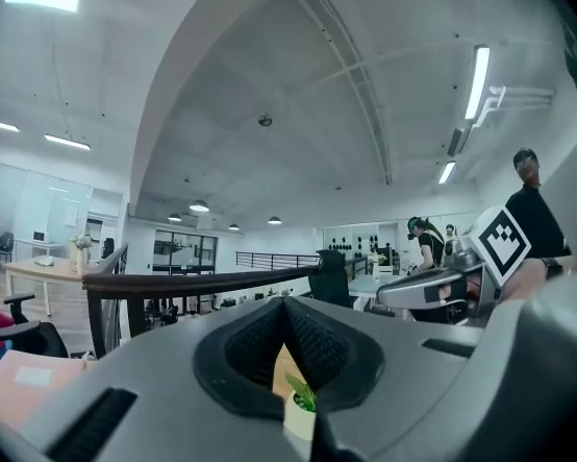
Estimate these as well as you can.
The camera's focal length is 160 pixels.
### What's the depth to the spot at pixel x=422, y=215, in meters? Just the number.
4.296

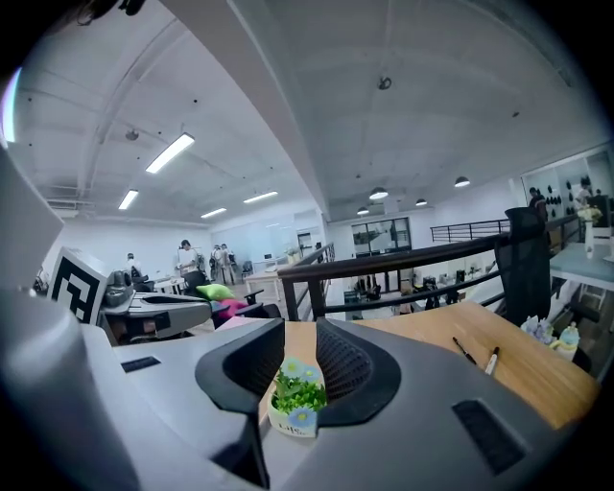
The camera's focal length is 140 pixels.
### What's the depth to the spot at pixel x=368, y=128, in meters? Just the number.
2.659

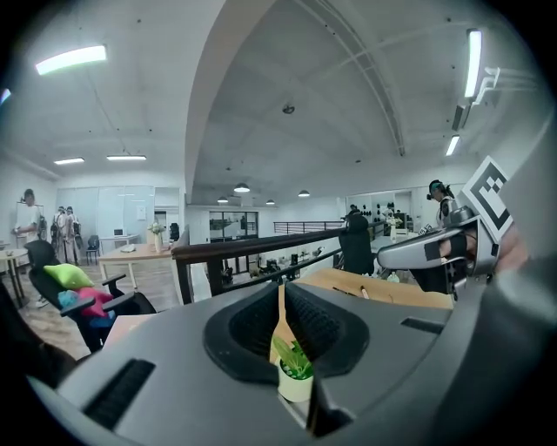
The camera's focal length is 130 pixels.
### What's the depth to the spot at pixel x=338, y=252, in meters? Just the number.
1.290

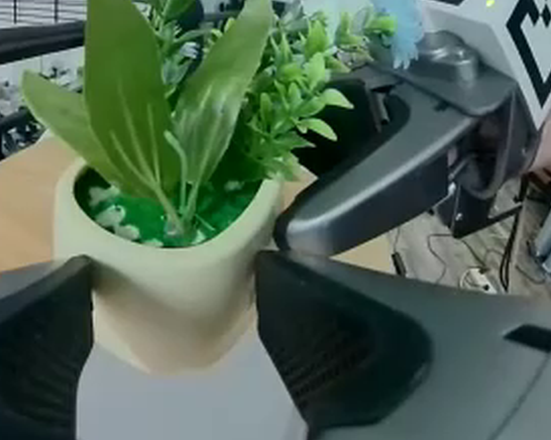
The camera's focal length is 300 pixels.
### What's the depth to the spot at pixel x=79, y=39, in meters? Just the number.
0.644

